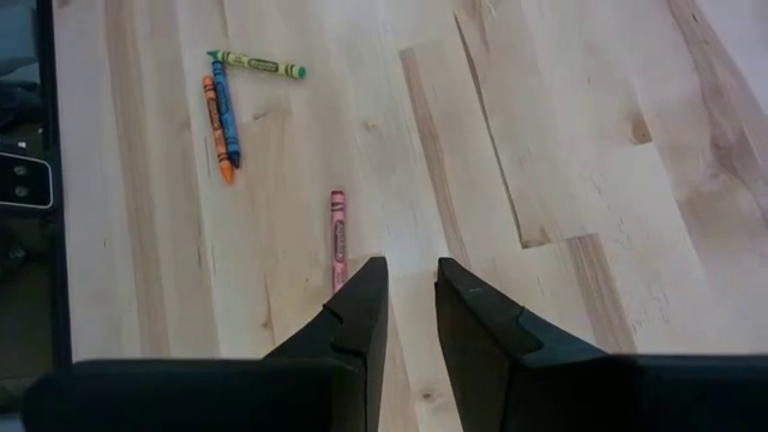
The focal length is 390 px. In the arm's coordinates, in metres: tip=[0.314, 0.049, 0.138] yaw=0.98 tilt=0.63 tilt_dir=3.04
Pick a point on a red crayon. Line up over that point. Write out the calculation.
Red crayon: pixel (337, 196)
Going straight down, the gripper lands at: (473, 284)
Offset right in the image: about -0.087 m
Offset up in the image: about 0.060 m
Image right, in the arm's axes = (cos(yaw), sin(yaw)) = (cos(0.98), sin(0.98)) = (0.557, 0.830)
Image up, in the arm's axes = (-sin(yaw), cos(yaw)) = (-0.830, 0.557)
Move = offset right * image right + offset up * image up = -0.087 * (0.557, 0.830) + 0.060 * (-0.830, 0.557) = (-0.098, -0.039) m
Goal = tip + move = (0.314, 0.049) + (-0.098, -0.039) = (0.216, 0.010) m
Distance to move = sqrt((-0.098)^2 + (-0.039)^2) = 0.105 m
Lined up to begin with (within 0.02 m)? 0.105 >= 0.02, so no
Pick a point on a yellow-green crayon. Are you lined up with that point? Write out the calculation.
Yellow-green crayon: pixel (235, 59)
Going straight down, the gripper lands at: (473, 284)
Offset right in the image: about -0.173 m
Offset up in the image: about 0.174 m
Image right, in the arm's axes = (cos(yaw), sin(yaw)) = (cos(0.98), sin(0.98)) = (0.557, 0.830)
Image up, in the arm's axes = (-sin(yaw), cos(yaw)) = (-0.830, 0.557)
Move = offset right * image right + offset up * image up = -0.173 * (0.557, 0.830) + 0.174 * (-0.830, 0.557) = (-0.241, -0.047) m
Goal = tip + move = (0.314, 0.049) + (-0.241, -0.047) = (0.073, 0.002) m
Distance to move = sqrt((-0.241)^2 + (-0.047)^2) = 0.246 m
Lined up (within 0.02 m)? 0.246 >= 0.02, so no
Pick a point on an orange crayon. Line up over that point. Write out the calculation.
Orange crayon: pixel (225, 163)
Going straight down, the gripper lands at: (473, 284)
Offset right in the image: about -0.178 m
Offset up in the image: about 0.089 m
Image right, in the arm's axes = (cos(yaw), sin(yaw)) = (cos(0.98), sin(0.98)) = (0.557, 0.830)
Image up, in the arm's axes = (-sin(yaw), cos(yaw)) = (-0.830, 0.557)
Move = offset right * image right + offset up * image up = -0.178 * (0.557, 0.830) + 0.089 * (-0.830, 0.557) = (-0.173, -0.098) m
Goal = tip + move = (0.314, 0.049) + (-0.173, -0.098) = (0.141, -0.049) m
Distance to move = sqrt((-0.173)^2 + (-0.098)^2) = 0.199 m
Lined up to begin with (within 0.02 m)? 0.199 >= 0.02, so no
